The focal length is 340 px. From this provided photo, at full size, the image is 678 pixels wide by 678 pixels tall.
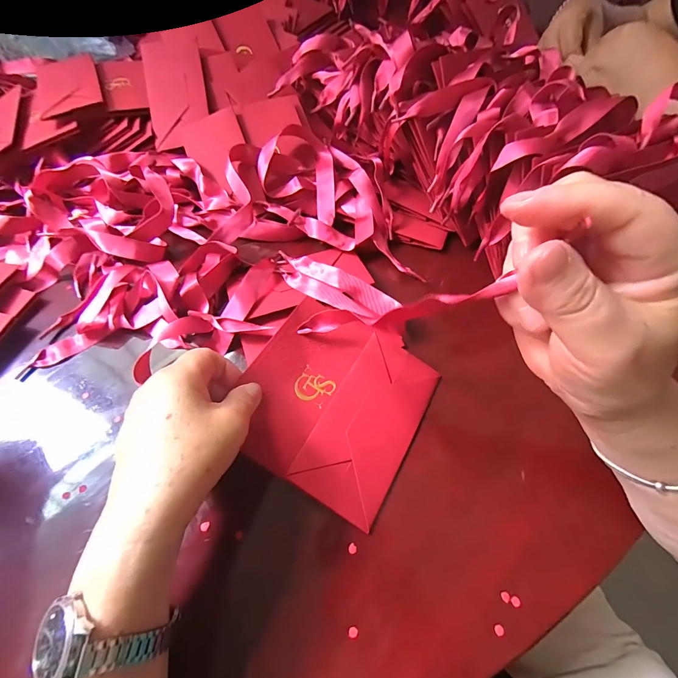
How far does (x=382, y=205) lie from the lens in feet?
1.207

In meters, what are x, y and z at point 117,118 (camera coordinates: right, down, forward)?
(-0.270, -0.268, 0.416)

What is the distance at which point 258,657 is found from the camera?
208mm

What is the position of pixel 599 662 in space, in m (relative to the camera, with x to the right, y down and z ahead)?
(0.277, 0.345, 0.363)

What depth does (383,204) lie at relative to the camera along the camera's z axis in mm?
367

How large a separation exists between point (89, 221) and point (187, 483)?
0.352 metres

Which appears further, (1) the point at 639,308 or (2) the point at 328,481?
(2) the point at 328,481

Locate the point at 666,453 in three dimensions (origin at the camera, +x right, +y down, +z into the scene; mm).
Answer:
(164, 58, 171)

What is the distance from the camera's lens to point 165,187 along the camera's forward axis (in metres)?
0.378

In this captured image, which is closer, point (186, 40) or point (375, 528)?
point (375, 528)

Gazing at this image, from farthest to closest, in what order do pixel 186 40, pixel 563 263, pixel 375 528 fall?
pixel 186 40, pixel 375 528, pixel 563 263

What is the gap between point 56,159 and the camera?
42.0cm

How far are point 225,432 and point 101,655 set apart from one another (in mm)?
101

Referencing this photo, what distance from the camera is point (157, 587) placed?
0.165 m

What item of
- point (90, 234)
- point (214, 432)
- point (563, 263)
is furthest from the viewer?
point (90, 234)

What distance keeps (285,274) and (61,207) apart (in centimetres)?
28.5

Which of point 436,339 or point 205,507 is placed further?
point 436,339

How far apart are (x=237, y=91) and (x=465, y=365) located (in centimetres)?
43.6

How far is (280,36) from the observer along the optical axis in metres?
0.489

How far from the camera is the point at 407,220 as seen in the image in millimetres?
386

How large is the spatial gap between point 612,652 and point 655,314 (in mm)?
461

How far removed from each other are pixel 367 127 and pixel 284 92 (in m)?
0.119

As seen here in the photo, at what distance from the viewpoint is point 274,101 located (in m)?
0.419
